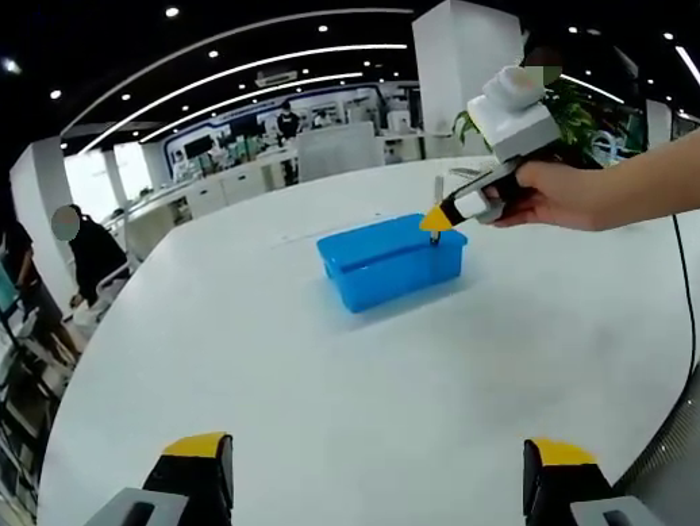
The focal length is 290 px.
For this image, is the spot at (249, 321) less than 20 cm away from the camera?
No
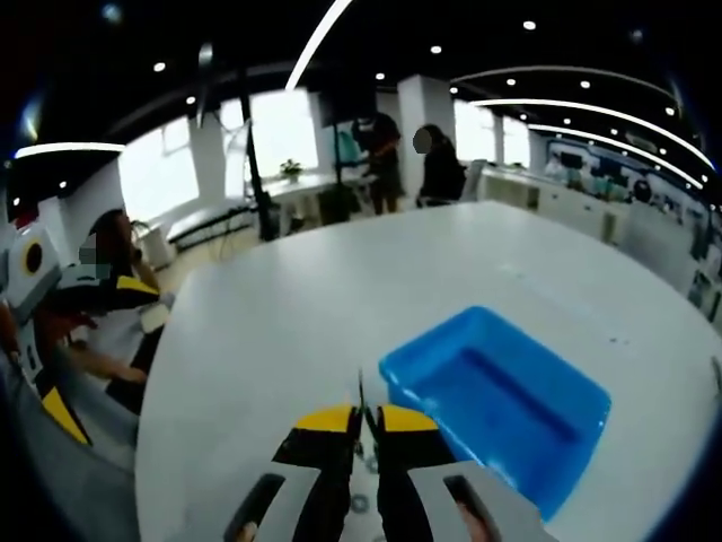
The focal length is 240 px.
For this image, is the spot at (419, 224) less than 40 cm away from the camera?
No
